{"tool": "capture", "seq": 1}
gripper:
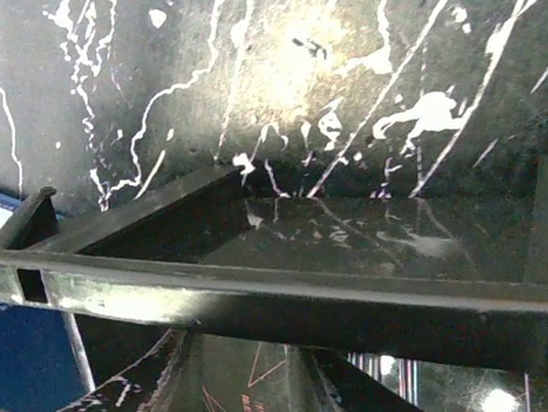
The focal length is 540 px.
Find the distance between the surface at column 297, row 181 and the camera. 15.7 centimeters
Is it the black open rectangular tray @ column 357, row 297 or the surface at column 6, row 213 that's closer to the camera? the black open rectangular tray @ column 357, row 297
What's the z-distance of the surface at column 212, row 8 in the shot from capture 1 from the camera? 15.2 centimeters
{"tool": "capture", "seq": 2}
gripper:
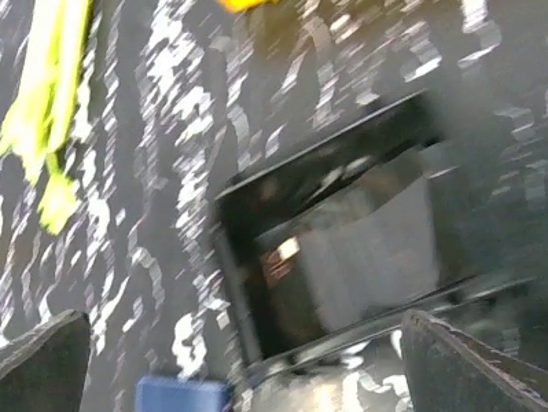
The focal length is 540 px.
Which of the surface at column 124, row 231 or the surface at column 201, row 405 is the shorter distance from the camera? the surface at column 201, row 405
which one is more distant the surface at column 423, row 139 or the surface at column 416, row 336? the surface at column 423, row 139
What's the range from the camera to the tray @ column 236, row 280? 35.1 centimeters
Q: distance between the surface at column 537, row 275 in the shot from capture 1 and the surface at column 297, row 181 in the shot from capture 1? 8.8 centimeters
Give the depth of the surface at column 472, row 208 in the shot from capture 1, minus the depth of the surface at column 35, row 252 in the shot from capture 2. -37.6 centimeters
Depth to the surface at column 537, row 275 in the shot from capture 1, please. 7.6 centimeters
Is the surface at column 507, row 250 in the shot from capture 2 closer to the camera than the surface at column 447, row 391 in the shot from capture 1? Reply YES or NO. NO
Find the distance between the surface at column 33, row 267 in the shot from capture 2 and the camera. 49.8 centimeters
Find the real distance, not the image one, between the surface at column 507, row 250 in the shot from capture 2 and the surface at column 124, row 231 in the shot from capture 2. 30.0 centimeters
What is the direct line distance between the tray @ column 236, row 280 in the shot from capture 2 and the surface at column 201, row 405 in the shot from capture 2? 9.7 centimeters
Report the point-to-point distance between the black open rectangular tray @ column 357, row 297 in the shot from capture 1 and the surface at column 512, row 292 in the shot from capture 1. 1.9 centimeters
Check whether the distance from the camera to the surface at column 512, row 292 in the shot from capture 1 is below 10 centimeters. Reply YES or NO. YES
